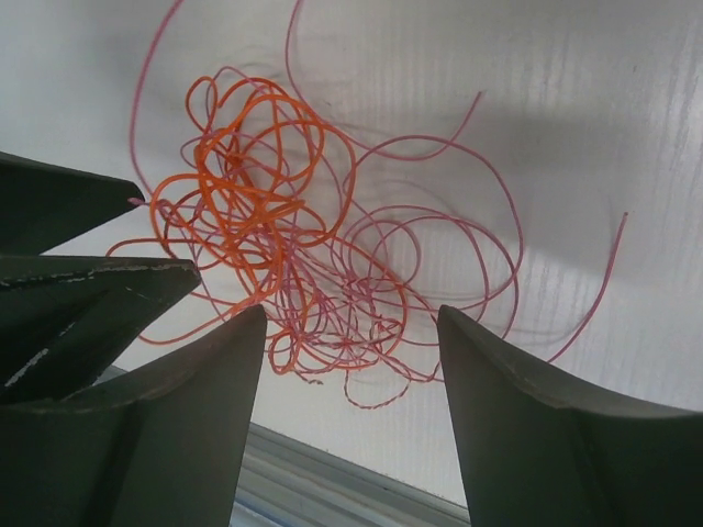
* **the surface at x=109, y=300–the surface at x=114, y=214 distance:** 3.4 inches
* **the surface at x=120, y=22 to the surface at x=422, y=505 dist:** 13.6 inches
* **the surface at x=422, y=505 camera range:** 10.7 inches
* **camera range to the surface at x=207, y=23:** 8.5 inches
